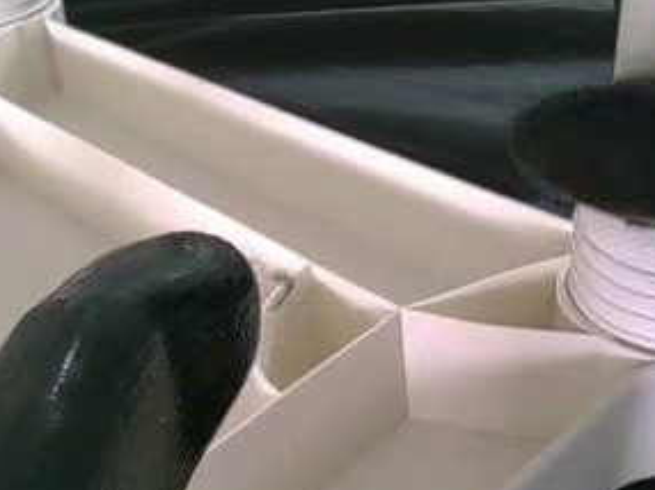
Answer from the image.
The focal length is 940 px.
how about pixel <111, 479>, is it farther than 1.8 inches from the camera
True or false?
True.
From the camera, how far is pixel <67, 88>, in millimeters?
About 427 millimeters.
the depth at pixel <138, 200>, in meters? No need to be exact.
About 0.30 meters.
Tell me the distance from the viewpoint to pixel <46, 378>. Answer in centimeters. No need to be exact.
About 7 centimeters.
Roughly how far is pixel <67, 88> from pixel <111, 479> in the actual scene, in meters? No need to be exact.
About 0.38 meters.
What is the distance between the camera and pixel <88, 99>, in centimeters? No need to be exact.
About 42 centimeters.
